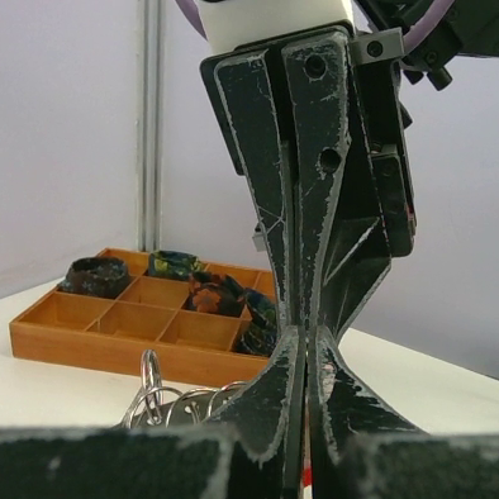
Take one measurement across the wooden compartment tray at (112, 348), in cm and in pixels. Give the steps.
Actual span ≈ 26.7 cm
Edges: (39, 299), (245, 329)
Span in pixels = √((245 - 39)² + (329 - 299)²) = 208 px
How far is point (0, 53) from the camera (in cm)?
63.6
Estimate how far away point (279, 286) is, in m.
0.179
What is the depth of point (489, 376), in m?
0.699
